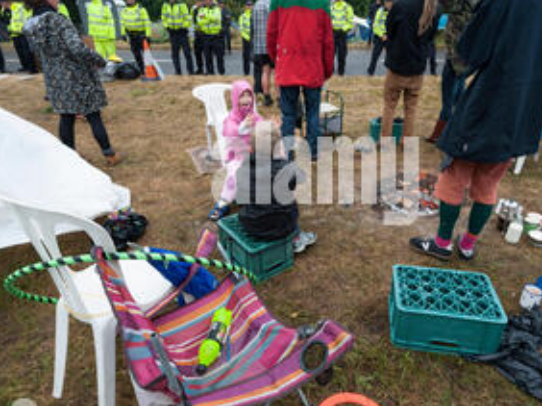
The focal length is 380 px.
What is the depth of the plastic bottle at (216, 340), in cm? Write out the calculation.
Edge pixels: (228, 308), (200, 374)
Actual size: about 35.3 cm
Apparent size = sqrt((228 - 200)^2 + (374 - 308)^2) = 72 px
Distance from the camera = focal length * actual size / apparent size = 380 * 35.3 / 72 = 186.3 cm
